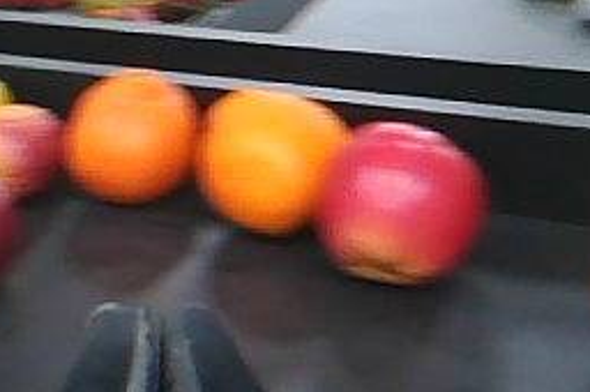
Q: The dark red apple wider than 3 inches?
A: yep
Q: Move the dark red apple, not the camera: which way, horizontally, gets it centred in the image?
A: left
